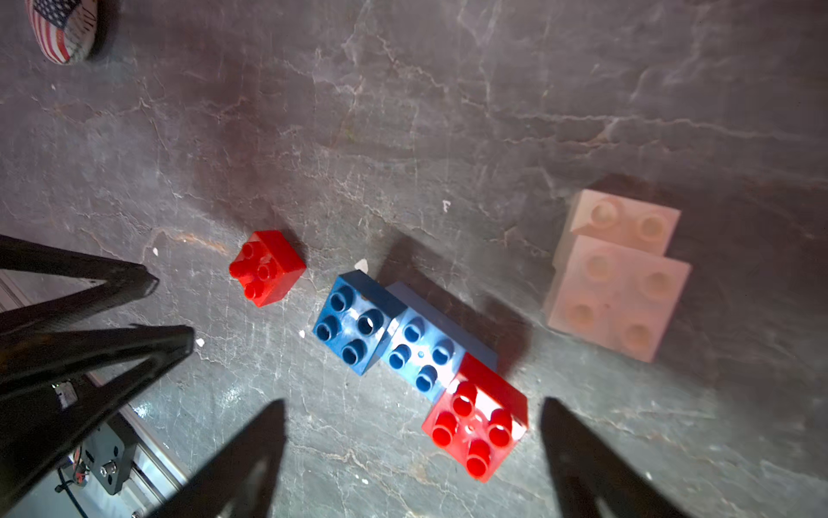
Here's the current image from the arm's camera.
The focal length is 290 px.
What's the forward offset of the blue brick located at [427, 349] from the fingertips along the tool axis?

4.4 centimeters.

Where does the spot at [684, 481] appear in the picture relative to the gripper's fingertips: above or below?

Below.

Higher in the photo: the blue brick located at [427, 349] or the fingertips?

The blue brick located at [427, 349].

